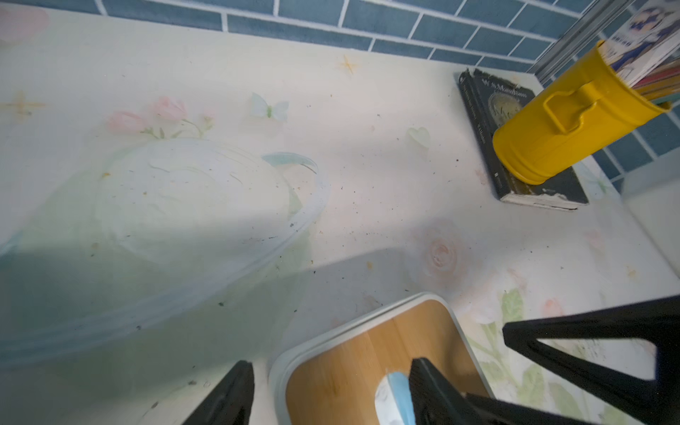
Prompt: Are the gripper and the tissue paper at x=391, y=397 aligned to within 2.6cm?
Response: No.

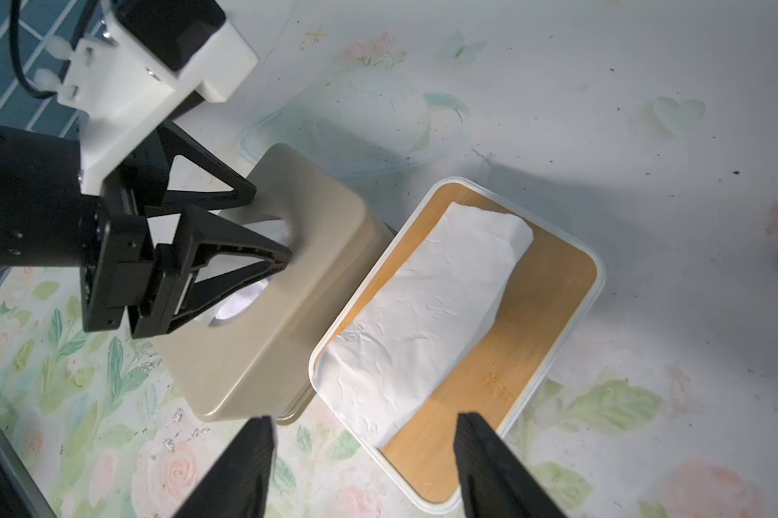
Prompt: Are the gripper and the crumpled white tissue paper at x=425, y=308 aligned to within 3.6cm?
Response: No.

